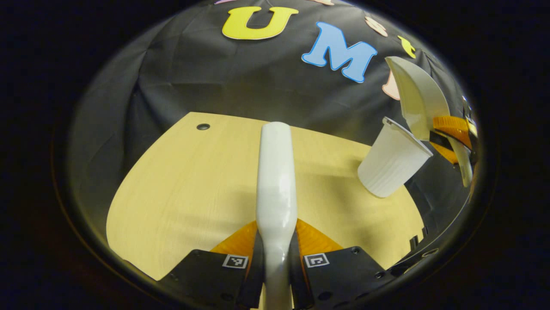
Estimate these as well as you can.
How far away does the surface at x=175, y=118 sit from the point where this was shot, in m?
0.628 metres

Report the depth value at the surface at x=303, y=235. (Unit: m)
0.101 metres

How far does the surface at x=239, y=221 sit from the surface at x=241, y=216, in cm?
1.4 centimetres

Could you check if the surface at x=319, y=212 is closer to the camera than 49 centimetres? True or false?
true

